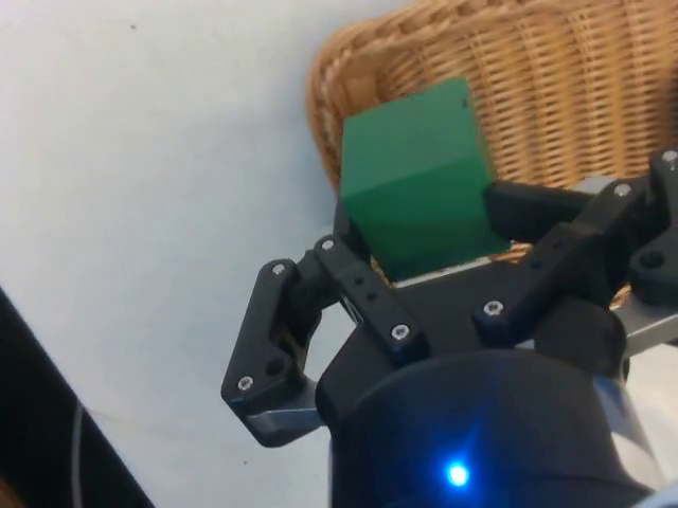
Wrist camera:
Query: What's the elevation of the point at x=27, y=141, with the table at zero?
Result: 0.0 cm
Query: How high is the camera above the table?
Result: 33.6 cm
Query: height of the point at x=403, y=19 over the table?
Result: 6.3 cm
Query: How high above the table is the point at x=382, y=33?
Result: 6.2 cm
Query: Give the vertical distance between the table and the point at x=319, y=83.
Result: 6.4 cm
